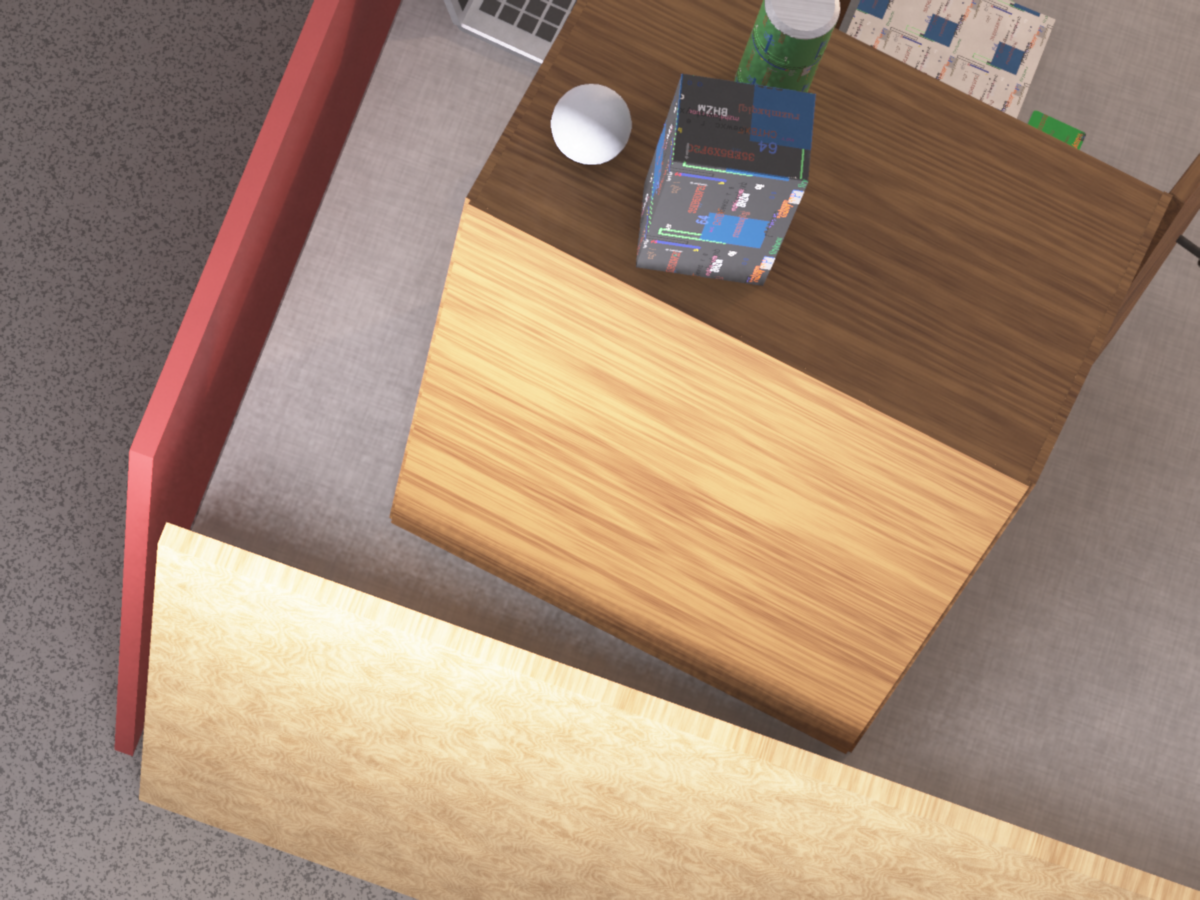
Is the book near x=961, y=43 more in the foreground than the ball near x=591, y=124?
Answer:
No
How do the box near x=725, y=179 and the point at x=90, y=507 compare, which is closer to the camera?
Answer:
The box near x=725, y=179
From where the camera sits, does the point at x=798, y=720 lie nearer than the can near x=788, y=43?
Answer:
No
What's the z-distance of the point at x=536, y=4 from the camera?
Answer:
Roughly 3.45 metres
Which is closest to the camera between the point at x=357, y=534 and the point at x=564, y=234?
Answer:
The point at x=564, y=234
